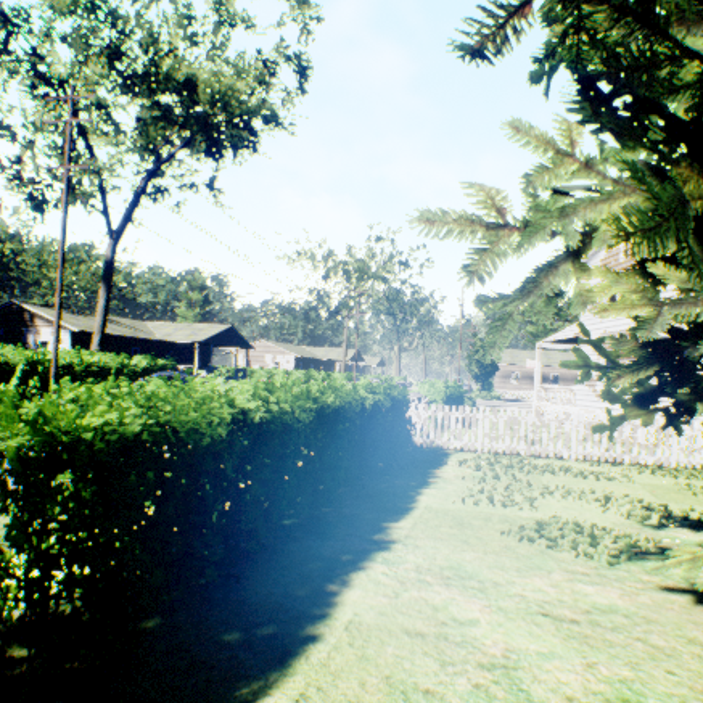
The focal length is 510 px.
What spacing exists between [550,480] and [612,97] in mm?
7300

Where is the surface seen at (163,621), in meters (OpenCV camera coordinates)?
(-1.45, 2.12, 4.11)

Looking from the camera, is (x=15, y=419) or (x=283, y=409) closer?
(x=15, y=419)

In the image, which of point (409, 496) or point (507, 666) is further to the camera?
point (409, 496)

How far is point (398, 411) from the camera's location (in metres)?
11.9

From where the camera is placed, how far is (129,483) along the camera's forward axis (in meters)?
3.37

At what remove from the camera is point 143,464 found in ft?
12.1

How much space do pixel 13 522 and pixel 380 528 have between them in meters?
4.70

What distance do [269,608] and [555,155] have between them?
176 inches

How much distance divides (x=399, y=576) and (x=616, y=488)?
683 centimetres

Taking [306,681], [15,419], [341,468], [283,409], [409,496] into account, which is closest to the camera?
[15,419]

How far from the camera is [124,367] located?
27597 millimetres

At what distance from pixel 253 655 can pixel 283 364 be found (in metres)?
77.1

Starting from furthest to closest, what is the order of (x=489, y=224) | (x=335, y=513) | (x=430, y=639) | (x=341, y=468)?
(x=341, y=468) → (x=335, y=513) → (x=489, y=224) → (x=430, y=639)

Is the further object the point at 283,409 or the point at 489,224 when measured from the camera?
the point at 283,409

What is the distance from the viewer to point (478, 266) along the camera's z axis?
4385 mm

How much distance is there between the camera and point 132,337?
49.3 meters

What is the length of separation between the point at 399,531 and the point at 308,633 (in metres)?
2.82

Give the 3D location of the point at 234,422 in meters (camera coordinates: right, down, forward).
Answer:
(-1.09, 0.68, 5.01)

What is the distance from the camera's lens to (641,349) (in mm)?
4169

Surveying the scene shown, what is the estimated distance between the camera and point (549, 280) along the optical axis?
430 cm

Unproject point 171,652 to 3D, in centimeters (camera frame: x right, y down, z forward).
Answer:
(-124, 211, 367)

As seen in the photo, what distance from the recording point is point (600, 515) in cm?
767
